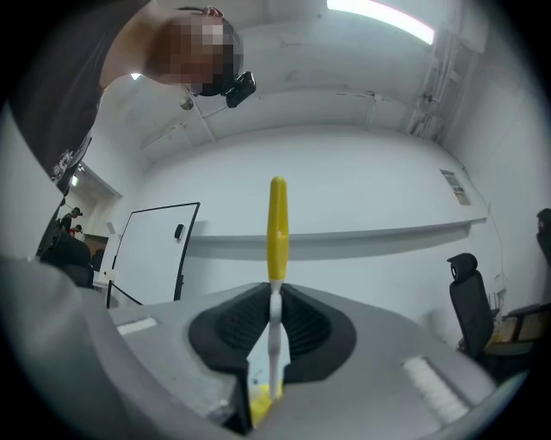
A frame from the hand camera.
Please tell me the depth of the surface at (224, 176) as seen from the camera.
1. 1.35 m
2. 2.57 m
1.
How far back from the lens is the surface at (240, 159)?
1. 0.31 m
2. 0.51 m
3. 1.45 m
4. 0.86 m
3.
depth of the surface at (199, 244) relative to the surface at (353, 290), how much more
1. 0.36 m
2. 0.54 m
1.
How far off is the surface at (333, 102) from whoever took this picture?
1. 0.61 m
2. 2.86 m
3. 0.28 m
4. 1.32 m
4.
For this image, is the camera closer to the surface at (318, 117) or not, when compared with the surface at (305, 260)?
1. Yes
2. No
2.
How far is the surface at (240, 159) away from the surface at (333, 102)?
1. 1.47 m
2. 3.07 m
1.
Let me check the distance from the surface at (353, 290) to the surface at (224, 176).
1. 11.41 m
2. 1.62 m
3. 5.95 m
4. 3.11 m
2.
